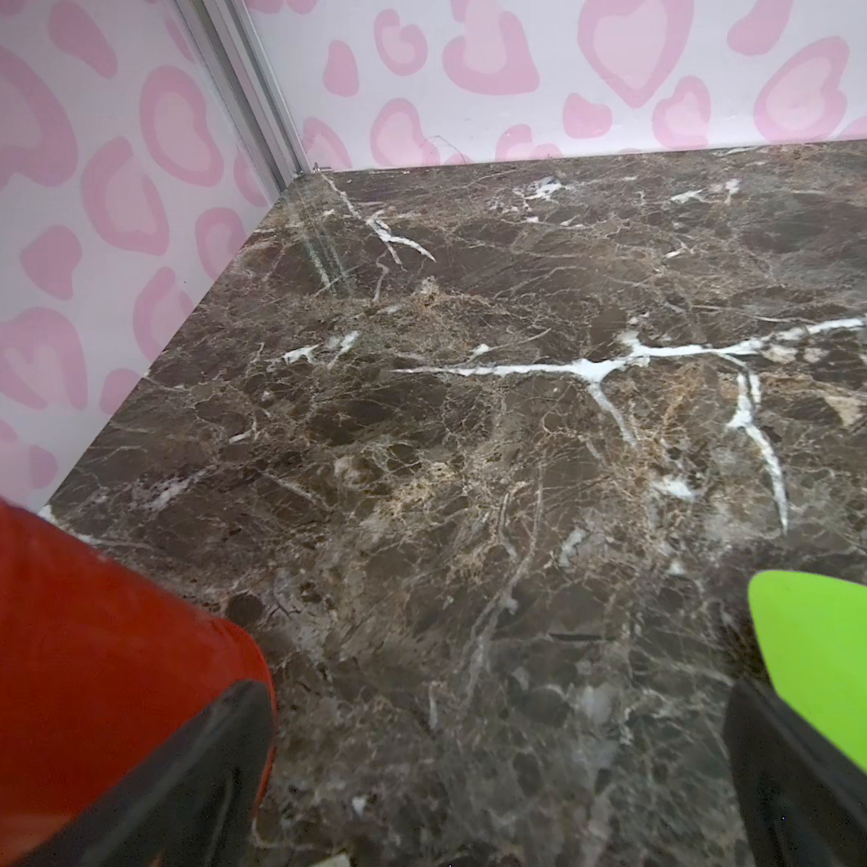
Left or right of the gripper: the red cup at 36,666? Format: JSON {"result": "left"}
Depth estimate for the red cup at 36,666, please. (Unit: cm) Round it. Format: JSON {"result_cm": 9}
